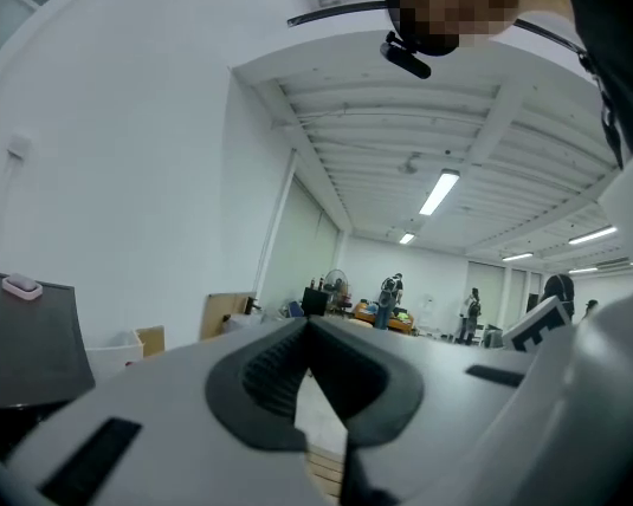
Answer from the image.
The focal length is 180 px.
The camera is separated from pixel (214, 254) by 121.8 cm.
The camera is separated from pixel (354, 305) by 555.5 cm.
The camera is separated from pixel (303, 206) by 278.0 cm.
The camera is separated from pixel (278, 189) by 180.8 cm.
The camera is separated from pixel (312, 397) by 164.4 cm.
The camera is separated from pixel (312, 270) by 382.3 cm.
